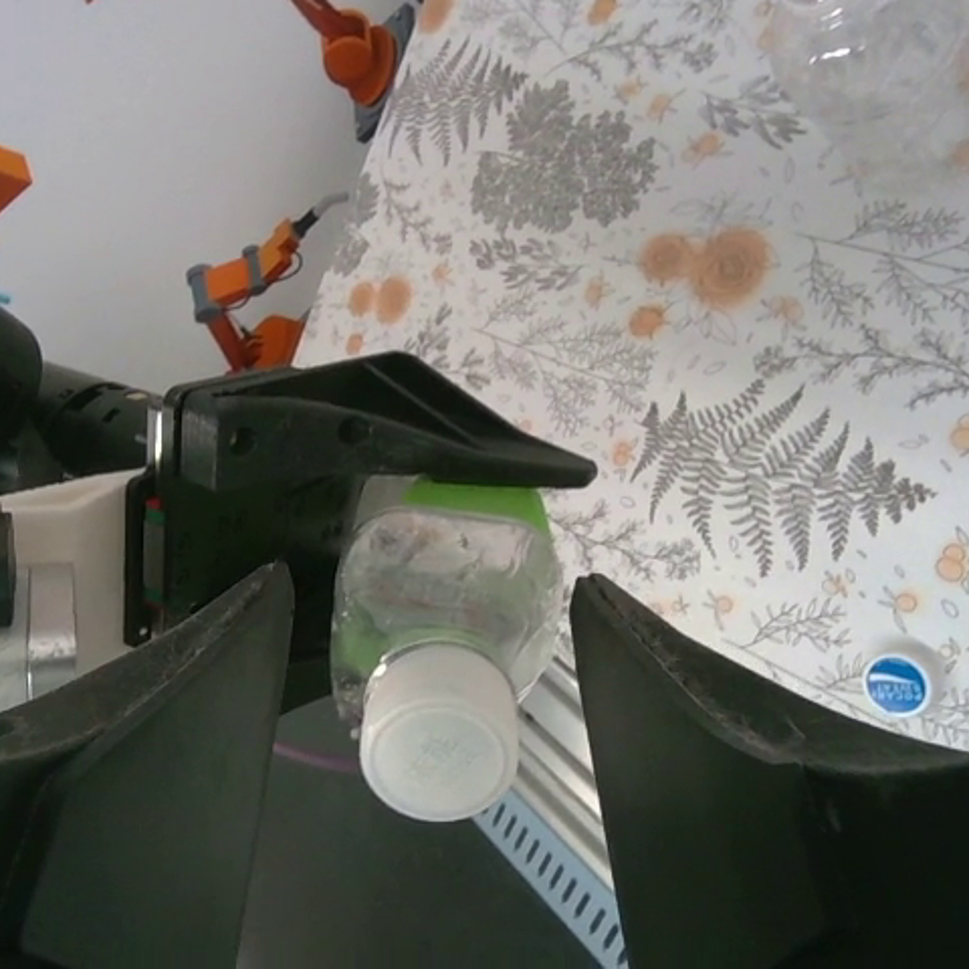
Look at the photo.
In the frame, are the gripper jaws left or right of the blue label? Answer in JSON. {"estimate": "left"}
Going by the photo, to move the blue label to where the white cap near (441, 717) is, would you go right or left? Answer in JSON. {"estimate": "left"}
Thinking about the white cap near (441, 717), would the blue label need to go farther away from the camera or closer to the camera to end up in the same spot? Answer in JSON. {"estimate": "closer"}
